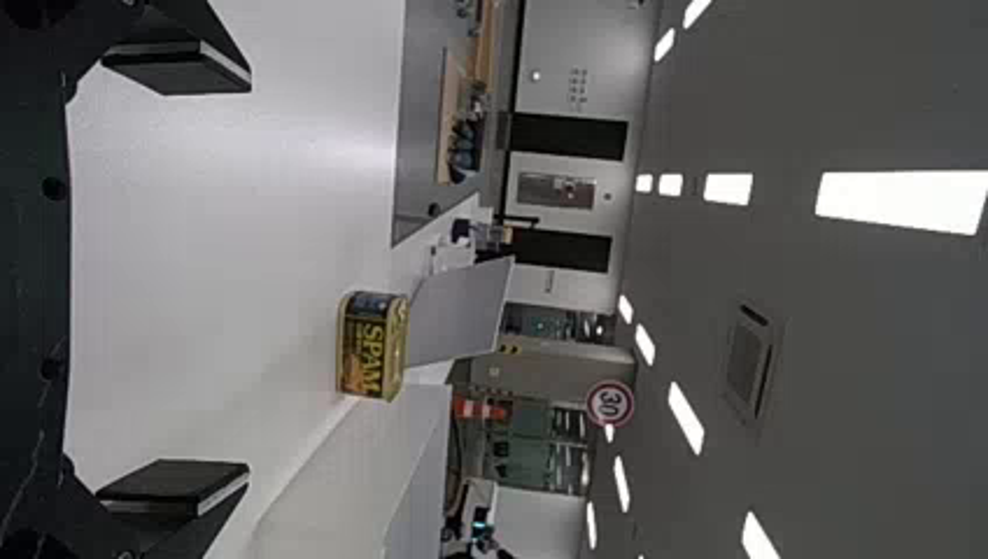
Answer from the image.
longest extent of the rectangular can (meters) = 0.09
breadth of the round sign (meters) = 0.42
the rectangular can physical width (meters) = 0.06
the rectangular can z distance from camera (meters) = 0.45
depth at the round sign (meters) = 4.88
